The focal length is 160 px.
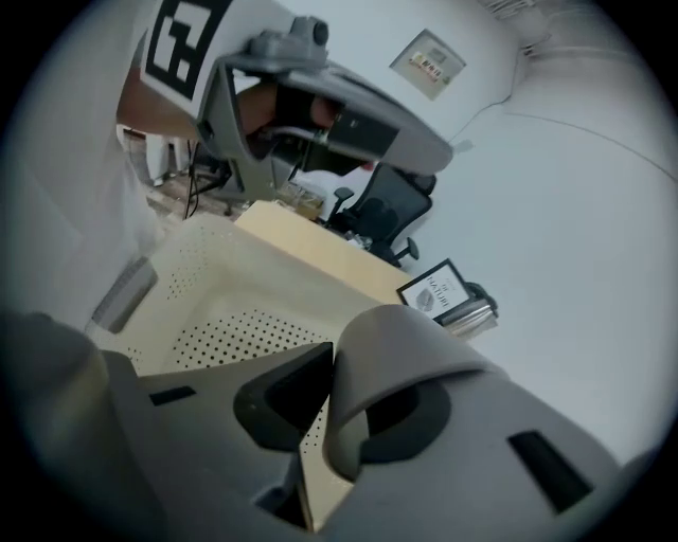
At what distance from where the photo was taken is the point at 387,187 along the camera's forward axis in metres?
1.028

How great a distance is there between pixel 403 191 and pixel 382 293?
0.869 m

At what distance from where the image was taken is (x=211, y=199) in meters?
1.096

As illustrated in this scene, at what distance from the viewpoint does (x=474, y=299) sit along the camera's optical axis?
14.82 inches

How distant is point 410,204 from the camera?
1037 millimetres

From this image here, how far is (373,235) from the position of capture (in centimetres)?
109.9

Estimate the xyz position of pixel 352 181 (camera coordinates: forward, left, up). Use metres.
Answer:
(1.362, -0.106, 0.791)

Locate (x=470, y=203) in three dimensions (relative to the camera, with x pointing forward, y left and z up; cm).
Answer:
(80.8, -83.0, 40.5)

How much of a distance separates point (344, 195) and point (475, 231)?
776 mm

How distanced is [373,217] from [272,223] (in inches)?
32.87

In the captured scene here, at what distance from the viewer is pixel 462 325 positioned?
1.483 feet

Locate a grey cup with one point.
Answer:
(394, 344)

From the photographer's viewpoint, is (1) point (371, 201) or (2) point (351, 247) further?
(1) point (371, 201)

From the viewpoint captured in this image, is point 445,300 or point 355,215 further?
point 355,215

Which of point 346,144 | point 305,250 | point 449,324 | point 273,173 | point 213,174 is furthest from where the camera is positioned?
point 213,174

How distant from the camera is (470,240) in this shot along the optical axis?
0.750 m

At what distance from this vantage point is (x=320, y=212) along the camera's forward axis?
1537 millimetres

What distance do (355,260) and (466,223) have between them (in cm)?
82.8
